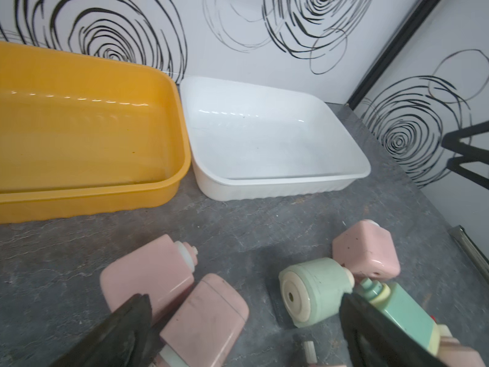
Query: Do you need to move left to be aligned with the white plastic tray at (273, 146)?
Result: no
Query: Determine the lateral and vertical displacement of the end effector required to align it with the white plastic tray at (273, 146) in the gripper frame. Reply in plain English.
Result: It's 6.6 centimeters right and 4.7 centimeters down.
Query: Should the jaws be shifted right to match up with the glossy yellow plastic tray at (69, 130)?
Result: no
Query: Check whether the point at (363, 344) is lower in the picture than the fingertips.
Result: Yes.
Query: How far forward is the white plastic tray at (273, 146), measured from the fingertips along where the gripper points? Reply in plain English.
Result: Estimated 38.5 centimeters.
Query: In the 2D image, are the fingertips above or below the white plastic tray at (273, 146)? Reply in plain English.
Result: The fingertips appear below the white plastic tray at (273, 146) in the 2D image.
